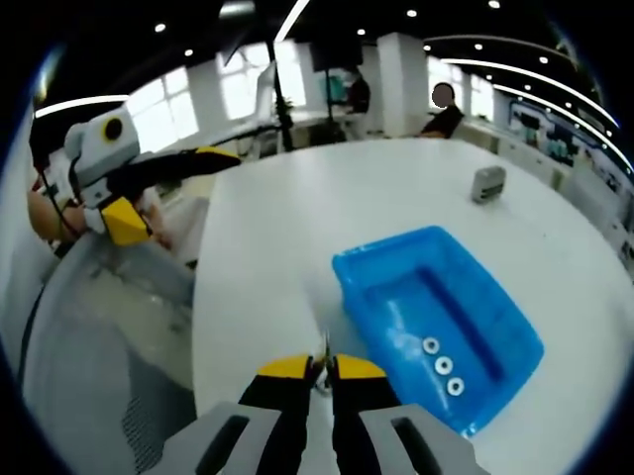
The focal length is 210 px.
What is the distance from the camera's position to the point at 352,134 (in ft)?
6.668

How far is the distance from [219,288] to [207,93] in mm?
4471

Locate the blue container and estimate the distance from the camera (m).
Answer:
(381, 259), 0.191 m

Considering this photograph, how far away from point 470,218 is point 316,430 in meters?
0.368

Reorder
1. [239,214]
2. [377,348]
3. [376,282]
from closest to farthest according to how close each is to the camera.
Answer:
[377,348] → [376,282] → [239,214]

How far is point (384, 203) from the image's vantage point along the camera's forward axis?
1.117 feet

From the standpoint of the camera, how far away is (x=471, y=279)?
15.5 cm

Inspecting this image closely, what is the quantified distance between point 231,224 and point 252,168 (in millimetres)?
319

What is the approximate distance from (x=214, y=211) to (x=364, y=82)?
8.132 feet

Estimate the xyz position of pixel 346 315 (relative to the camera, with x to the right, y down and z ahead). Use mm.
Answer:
(25, 58, 192)

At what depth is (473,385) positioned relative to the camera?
114mm

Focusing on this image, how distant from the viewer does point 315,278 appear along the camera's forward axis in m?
0.231

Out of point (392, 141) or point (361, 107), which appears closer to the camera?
point (392, 141)

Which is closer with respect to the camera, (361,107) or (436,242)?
(436,242)

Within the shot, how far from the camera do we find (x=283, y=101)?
713 millimetres

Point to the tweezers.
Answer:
(326,346)

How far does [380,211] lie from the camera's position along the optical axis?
1.056 ft

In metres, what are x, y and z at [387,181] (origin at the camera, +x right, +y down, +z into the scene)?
(0.143, -0.152, 0.409)

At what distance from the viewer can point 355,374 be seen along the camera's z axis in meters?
0.081
